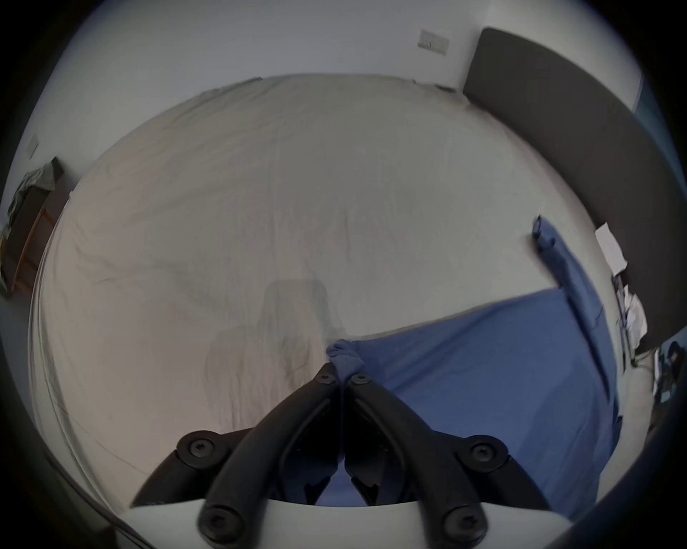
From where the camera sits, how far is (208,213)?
0.19m

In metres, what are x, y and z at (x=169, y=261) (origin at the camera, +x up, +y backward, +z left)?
(0.015, -0.164, 0.185)

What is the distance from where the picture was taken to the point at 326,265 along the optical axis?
176mm

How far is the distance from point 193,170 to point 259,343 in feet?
0.93

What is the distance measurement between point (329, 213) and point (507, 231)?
0.25 metres

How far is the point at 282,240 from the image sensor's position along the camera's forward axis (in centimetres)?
18.4

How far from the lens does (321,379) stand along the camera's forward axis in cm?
8.9

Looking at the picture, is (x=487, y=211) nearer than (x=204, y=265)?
No

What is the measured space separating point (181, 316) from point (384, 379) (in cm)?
18.3

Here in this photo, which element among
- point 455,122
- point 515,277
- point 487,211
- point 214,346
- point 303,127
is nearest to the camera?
point 214,346

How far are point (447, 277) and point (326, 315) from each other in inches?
4.71

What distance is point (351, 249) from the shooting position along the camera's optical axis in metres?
0.18

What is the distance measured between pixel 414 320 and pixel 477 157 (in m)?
0.39

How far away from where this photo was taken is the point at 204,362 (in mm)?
134

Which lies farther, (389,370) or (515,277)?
(515,277)

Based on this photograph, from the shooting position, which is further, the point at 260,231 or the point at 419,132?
the point at 419,132

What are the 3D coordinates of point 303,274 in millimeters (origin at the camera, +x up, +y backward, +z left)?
(1, -171, 34)

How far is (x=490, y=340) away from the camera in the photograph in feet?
0.55

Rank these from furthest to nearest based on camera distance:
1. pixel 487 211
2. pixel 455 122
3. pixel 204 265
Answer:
pixel 455 122 > pixel 487 211 > pixel 204 265

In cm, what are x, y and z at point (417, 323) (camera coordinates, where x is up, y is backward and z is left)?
(-4.0, -16.0, -6.1)

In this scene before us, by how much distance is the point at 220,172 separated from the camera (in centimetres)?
22.6

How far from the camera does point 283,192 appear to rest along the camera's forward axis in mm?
211

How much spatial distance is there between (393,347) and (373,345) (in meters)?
0.02
